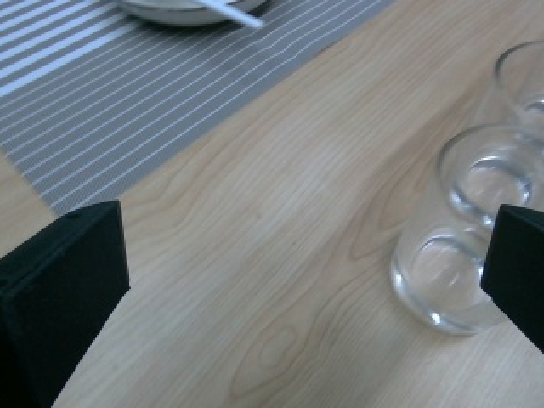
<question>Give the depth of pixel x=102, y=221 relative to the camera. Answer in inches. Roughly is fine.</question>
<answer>3 in.</answer>
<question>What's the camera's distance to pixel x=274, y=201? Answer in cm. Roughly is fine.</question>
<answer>24 cm.</answer>
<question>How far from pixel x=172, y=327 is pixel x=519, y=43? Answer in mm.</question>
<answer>368 mm.</answer>
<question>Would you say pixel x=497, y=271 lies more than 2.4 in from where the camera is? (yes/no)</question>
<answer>Yes.</answer>
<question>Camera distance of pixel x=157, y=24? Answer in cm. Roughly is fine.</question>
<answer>35 cm.</answer>
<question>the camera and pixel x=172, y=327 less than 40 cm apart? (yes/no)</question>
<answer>Yes.</answer>
